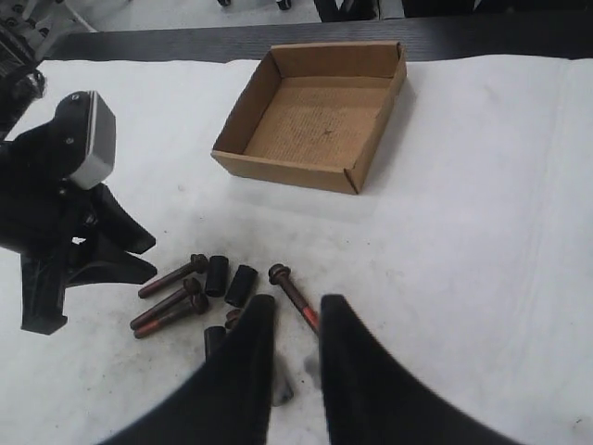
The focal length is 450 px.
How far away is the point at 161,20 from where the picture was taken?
86.22 inches

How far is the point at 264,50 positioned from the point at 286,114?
131 millimetres

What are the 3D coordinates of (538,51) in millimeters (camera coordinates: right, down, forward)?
(222, -138, 423)

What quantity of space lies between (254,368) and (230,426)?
18 mm

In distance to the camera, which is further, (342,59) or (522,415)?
(342,59)

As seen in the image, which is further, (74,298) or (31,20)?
(31,20)

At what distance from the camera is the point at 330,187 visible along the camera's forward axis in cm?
42.0

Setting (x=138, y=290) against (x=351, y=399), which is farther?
(x=138, y=290)

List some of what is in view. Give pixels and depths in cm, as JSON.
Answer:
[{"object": "box", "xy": [320, 115], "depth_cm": 48.2}]

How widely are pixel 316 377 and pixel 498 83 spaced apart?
0.30 metres

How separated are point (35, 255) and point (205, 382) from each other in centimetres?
27.1

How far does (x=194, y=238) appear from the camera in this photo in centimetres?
45.7

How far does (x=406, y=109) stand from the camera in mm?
445

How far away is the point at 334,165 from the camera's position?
438 millimetres

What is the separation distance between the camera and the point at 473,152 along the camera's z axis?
39.3 cm

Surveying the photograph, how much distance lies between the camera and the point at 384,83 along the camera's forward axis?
471 millimetres

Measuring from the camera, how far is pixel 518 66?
42.1 centimetres

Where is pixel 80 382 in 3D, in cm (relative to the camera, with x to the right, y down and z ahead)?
(-19.7, 16.4, 41.5)
